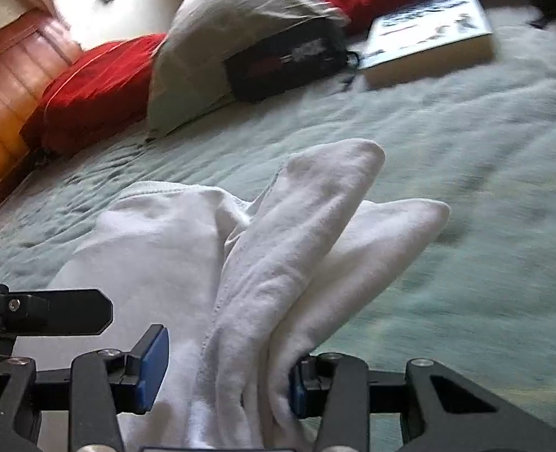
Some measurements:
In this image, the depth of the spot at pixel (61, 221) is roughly 26.7 in.
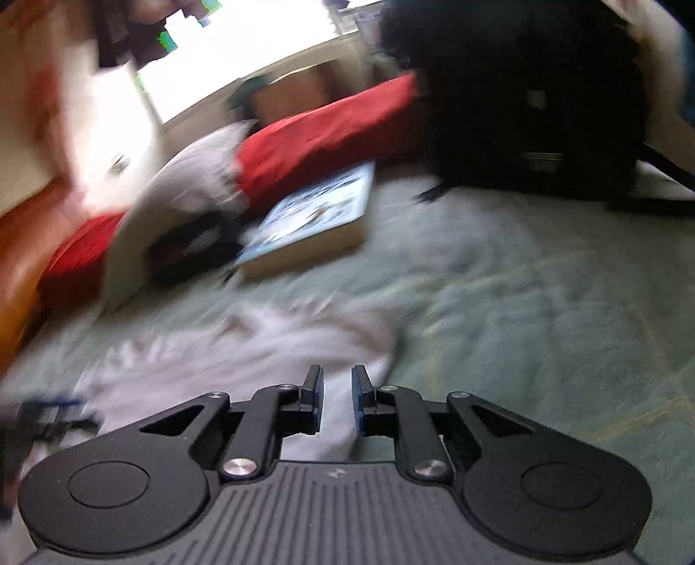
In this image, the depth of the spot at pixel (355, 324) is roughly 8.8 in.
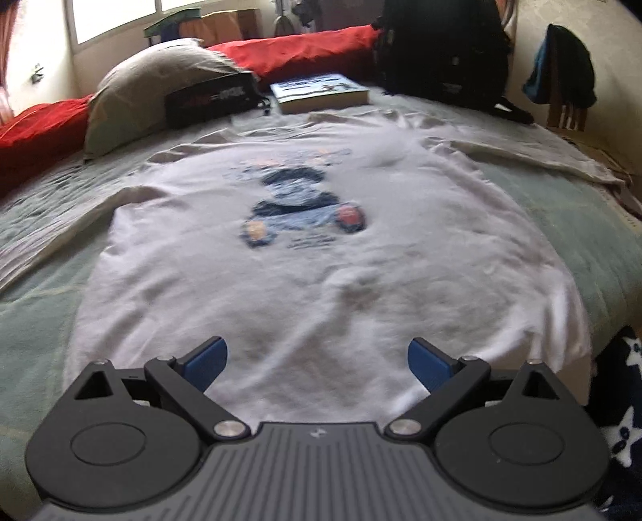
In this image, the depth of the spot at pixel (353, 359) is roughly 6.4 in.
